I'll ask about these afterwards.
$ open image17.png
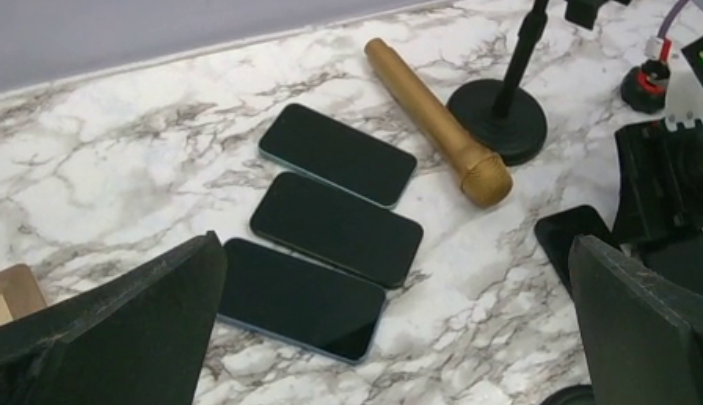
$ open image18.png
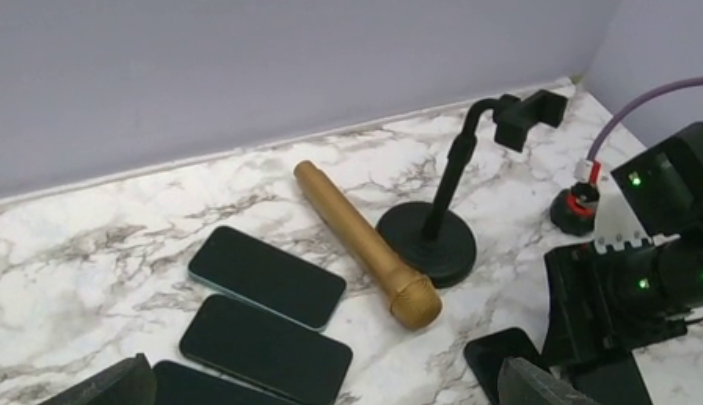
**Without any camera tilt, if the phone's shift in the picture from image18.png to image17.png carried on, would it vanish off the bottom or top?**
top

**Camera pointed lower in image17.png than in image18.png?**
yes

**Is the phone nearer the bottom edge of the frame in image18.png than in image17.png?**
yes

